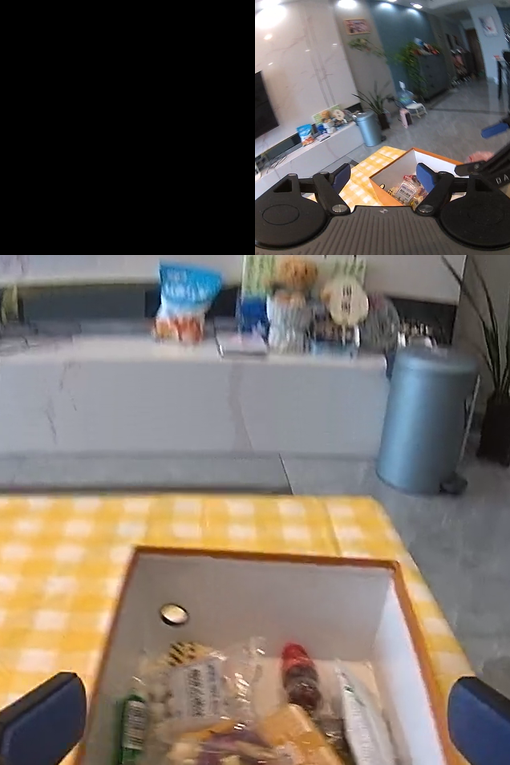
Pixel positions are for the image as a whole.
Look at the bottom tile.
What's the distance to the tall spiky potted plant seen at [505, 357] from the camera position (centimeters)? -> 193.8 cm
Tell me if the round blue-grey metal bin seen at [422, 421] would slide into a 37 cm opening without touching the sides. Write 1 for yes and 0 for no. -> 1
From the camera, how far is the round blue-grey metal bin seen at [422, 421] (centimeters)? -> 163.4 cm
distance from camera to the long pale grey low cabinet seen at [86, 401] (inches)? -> 66.9 in
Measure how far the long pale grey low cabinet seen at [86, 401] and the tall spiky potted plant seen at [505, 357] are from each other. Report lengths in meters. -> 1.413 m
